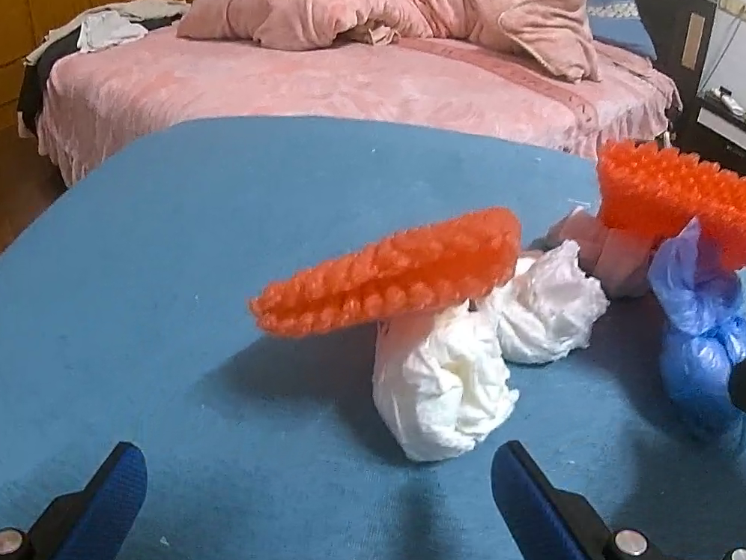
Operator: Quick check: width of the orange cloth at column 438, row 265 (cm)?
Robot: 1.9
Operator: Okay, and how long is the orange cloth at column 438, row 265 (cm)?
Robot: 7.0
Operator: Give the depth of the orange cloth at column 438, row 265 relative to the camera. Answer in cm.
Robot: 10.4
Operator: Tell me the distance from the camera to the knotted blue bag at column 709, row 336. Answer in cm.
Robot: 14.0
